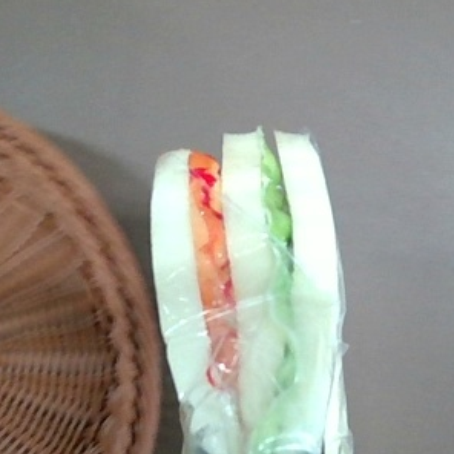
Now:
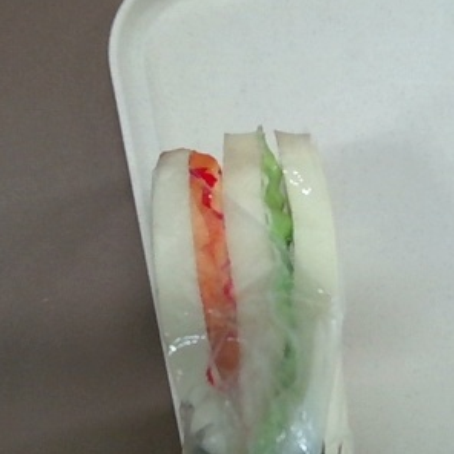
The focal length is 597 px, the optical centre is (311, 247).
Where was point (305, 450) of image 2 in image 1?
moved
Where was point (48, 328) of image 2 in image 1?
out of view
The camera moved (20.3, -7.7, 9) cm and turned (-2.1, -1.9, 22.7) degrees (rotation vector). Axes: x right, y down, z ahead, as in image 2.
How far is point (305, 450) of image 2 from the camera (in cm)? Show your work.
Same point in image 1: it moved, so can't triangulate
Depth by eye ≈ 12.9 cm
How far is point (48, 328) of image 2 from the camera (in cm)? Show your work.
Same point in image 1: out of view, so can't triangulate
Depth by eye ≈ 24.9 cm
